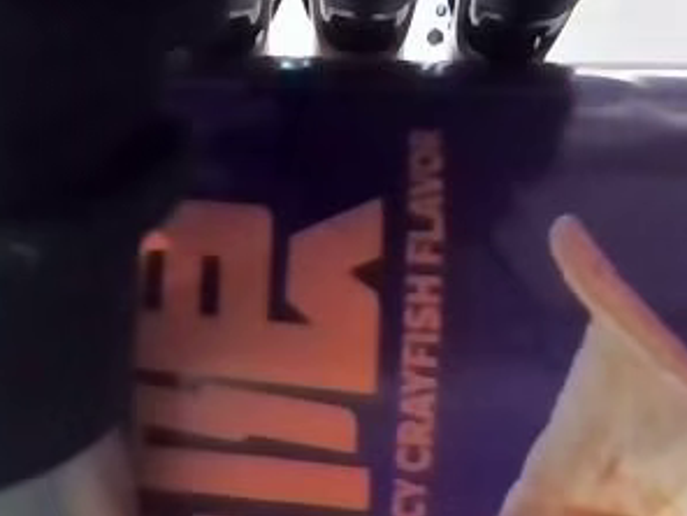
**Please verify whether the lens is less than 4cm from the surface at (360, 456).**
No

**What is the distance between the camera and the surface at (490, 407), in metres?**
About 0.082m

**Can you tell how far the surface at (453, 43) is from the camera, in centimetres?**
About 10.8cm

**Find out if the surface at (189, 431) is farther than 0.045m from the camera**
Yes

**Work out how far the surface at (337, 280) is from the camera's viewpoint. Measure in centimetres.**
About 8.0cm

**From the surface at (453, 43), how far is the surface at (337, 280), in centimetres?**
About 4.7cm

